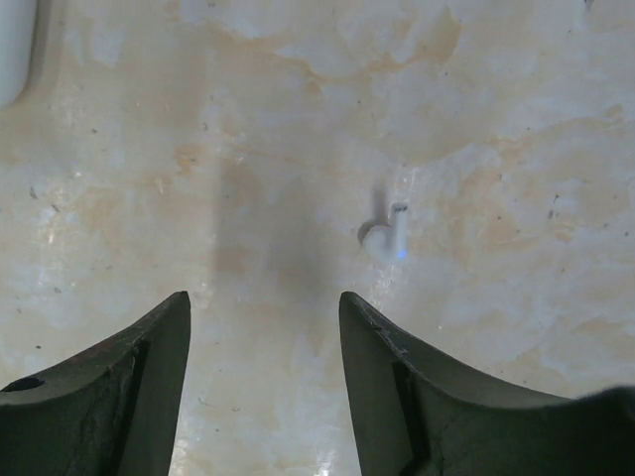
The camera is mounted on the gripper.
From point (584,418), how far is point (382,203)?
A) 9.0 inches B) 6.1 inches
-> B
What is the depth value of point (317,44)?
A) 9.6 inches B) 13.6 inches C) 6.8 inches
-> C
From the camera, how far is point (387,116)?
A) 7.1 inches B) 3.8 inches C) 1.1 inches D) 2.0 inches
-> A
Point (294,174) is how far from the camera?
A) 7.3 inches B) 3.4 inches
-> A
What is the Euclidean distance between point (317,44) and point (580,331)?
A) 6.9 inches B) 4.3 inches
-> A
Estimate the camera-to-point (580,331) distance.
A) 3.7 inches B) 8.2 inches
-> B
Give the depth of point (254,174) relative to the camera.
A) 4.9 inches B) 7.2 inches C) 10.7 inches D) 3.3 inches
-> B
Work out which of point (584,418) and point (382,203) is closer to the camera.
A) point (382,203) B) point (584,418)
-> B
